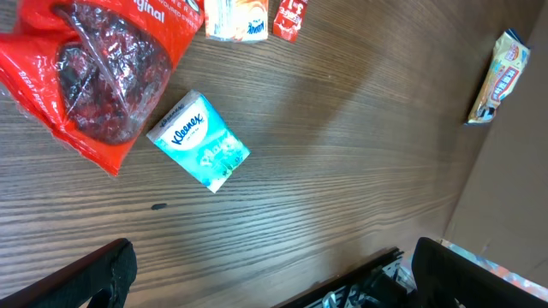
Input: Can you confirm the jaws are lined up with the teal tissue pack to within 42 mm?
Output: Nope.
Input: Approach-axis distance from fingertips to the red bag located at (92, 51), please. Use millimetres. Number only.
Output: 74
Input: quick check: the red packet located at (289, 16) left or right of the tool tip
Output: right
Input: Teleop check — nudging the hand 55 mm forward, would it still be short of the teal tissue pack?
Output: Yep.
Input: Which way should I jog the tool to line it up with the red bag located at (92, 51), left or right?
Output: left
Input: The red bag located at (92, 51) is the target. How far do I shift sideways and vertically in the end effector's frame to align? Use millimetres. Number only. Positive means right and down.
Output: (-90, -58)
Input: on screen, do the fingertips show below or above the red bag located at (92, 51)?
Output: Below.
